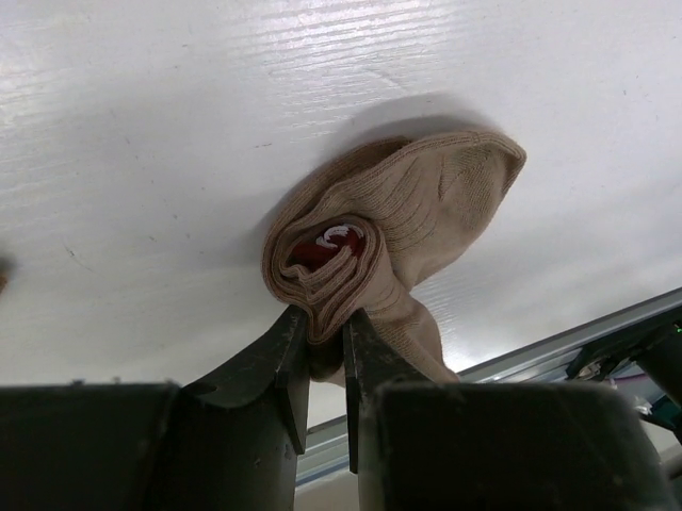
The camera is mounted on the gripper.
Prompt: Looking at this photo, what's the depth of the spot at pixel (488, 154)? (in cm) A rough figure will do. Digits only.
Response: 14

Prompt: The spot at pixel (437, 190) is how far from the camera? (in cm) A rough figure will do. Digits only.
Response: 15

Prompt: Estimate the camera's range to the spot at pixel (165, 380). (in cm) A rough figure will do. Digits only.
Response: 18

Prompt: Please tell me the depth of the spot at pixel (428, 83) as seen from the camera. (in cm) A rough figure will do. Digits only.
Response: 12

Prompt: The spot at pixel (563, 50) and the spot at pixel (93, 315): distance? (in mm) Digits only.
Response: 179

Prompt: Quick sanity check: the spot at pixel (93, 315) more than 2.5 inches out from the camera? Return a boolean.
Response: true

